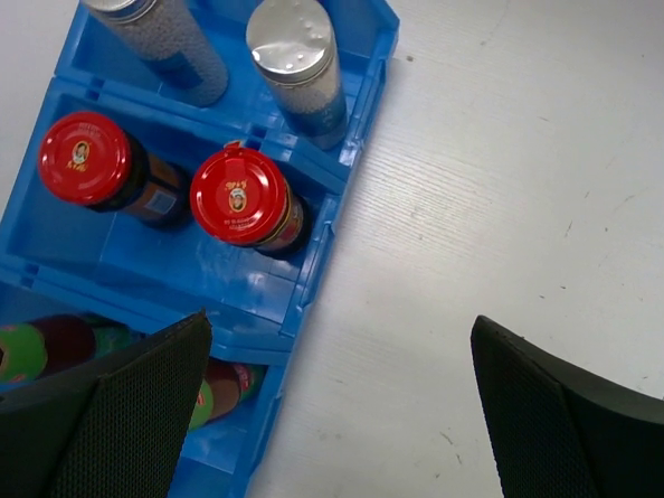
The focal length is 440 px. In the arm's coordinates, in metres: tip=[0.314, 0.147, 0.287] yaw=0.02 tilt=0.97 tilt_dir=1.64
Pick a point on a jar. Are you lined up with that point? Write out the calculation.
Jar: at (95, 167)
Spot straight below the gripper: (371, 316)
Gap right in the image ≈ -0.187 m
Gap up in the image ≈ 0.102 m
Image right, in the arm's axes = (cos(yaw), sin(yaw)) = (cos(0.02), sin(0.02)) = (1.000, 0.020)
Image up, in the arm's axes = (-sin(yaw), cos(yaw)) = (-0.020, 1.000)
Move = gap right · image right + gap up · image up = -0.187 · (1.000, 0.020) + 0.102 · (-0.020, 1.000) = (-0.189, 0.098) m
New position = tip + move = (0.314, 0.147) + (-0.189, 0.098) = (0.125, 0.245) m
Length of the move = √((-0.189)² + 0.098²) = 0.213 m
Lined up (within 0.02 m)? 0.213 ≥ 0.02, so no
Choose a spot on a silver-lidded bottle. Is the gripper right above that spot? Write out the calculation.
Silver-lidded bottle: at (288, 33)
Spot straight below the gripper: (371, 316)
Gap right in the image ≈ -0.049 m
Gap up in the image ≈ 0.184 m
Image right, in the arm's axes = (cos(yaw), sin(yaw)) = (cos(0.02), sin(0.02)) = (1.000, 0.020)
Image up, in the arm's axes = (-sin(yaw), cos(yaw)) = (-0.020, 1.000)
Move = gap right · image right + gap up · image up = -0.049 · (1.000, 0.020) + 0.184 · (-0.020, 1.000) = (-0.053, 0.183) m
New position = tip + move = (0.314, 0.147) + (-0.053, 0.183) = (0.261, 0.330) m
Length of the move = √((-0.053)² + 0.183²) = 0.191 m
Lined up (within 0.02 m)? 0.191 ≥ 0.02, so no
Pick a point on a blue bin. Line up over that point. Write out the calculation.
Blue bin: at (130, 273)
Spot straight below the gripper: (371, 316)
Gap right in the image ≈ -0.235 m
Gap up in the image ≈ 0.039 m
Image right, in the arm's axes = (cos(yaw), sin(yaw)) = (cos(0.02), sin(0.02)) = (1.000, 0.020)
Image up, in the arm's axes = (-sin(yaw), cos(yaw)) = (-0.020, 1.000)
Move = gap right · image right + gap up · image up = -0.235 · (1.000, 0.020) + 0.039 · (-0.020, 1.000) = (-0.236, 0.034) m
New position = tip + move = (0.314, 0.147) + (-0.236, 0.034) = (0.078, 0.181) m
Length of the move = √((-0.236)² + 0.034²) = 0.238 m
Lined up before the move (within 0.02 m)? 0.238 ≥ 0.02, so no
